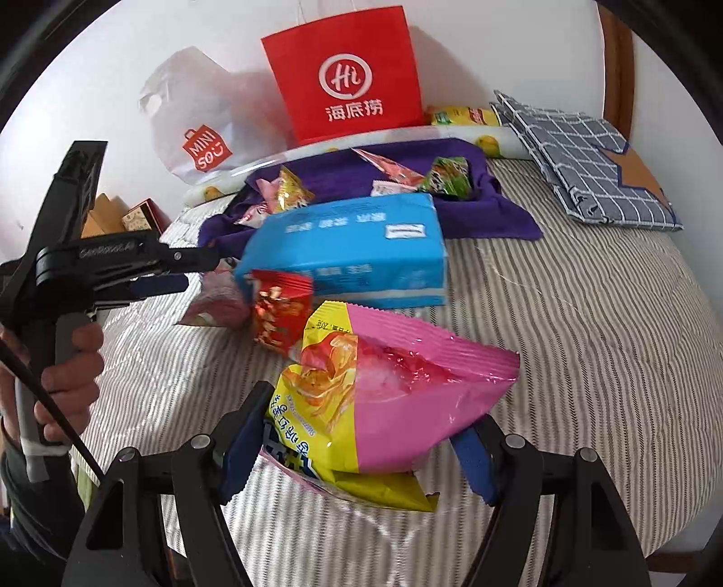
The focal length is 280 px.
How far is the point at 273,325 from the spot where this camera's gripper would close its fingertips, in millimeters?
82

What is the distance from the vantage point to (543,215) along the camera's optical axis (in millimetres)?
255

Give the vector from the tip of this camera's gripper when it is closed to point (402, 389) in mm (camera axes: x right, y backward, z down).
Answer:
(13, 46, -13)

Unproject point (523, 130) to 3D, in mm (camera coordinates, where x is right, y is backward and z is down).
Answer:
(250, -295, -277)

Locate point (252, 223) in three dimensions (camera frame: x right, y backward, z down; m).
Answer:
(-0.133, -0.323, -0.115)

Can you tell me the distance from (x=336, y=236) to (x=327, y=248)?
0.012 meters

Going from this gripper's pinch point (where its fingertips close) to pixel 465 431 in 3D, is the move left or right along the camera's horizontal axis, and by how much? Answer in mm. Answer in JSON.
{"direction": "right", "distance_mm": 34}

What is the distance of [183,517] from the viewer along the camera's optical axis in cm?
4.1

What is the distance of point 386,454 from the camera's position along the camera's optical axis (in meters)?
0.075

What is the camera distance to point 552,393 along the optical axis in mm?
147

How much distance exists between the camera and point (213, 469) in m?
0.063

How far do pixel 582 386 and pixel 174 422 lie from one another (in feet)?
1.054

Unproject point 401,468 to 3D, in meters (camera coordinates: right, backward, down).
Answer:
(0.014, -0.077, 0.048)

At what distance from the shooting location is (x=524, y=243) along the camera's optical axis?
0.234 m

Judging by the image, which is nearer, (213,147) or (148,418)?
(148,418)

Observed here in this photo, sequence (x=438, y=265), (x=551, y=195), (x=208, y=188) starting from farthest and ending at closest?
(x=208, y=188) > (x=551, y=195) > (x=438, y=265)

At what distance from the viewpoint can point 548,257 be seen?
0.217 metres

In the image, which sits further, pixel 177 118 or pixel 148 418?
pixel 177 118

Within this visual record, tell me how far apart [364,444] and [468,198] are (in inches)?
10.47

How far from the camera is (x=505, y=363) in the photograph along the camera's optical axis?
0.082 m

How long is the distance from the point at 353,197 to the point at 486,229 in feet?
0.577

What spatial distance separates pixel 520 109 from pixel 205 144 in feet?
1.798

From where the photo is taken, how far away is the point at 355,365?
9.1 centimetres

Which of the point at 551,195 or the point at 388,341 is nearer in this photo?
the point at 388,341

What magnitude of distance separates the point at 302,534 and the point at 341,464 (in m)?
0.106

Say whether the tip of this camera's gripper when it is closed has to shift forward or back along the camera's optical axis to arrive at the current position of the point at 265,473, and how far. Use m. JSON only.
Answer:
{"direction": "forward", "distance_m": 0.026}

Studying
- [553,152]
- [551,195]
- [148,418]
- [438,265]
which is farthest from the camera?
[551,195]
